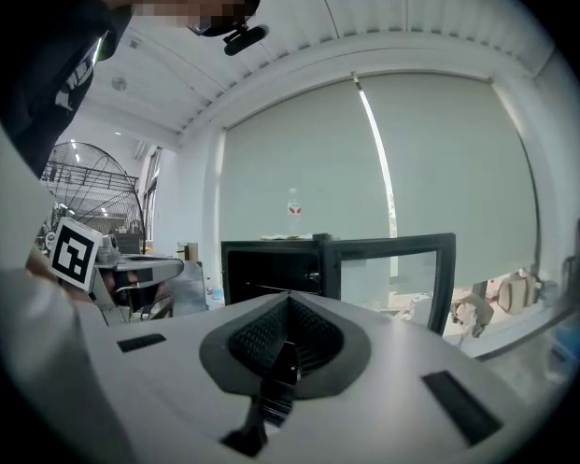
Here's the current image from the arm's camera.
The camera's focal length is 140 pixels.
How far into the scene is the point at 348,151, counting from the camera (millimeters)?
~1001mm

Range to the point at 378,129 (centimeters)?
~87.2cm

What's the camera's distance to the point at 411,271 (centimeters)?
~76.7cm

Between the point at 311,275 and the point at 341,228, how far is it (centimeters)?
~74.1cm

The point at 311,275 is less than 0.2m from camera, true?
No

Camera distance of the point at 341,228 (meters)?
~1.047m

